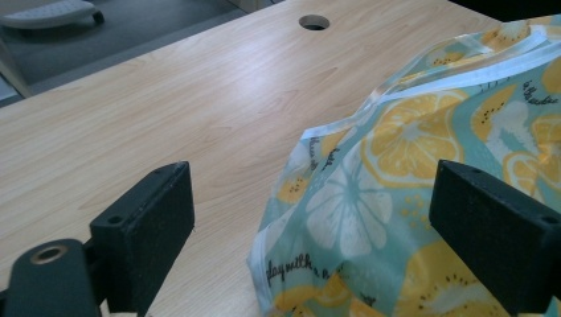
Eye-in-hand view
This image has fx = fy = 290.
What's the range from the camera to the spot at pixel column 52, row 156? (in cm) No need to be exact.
Depth: 28 centimeters.

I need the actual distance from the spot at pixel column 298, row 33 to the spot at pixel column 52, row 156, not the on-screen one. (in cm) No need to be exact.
I'd say 35 centimeters.

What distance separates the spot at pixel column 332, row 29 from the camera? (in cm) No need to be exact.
About 44 centimeters from the camera.

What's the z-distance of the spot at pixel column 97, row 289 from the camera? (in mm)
61 millimeters, roughly.

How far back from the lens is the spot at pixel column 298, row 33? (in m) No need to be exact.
The camera is 0.43 meters from the spot at pixel column 298, row 33.

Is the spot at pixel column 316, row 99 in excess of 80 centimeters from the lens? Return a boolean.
False

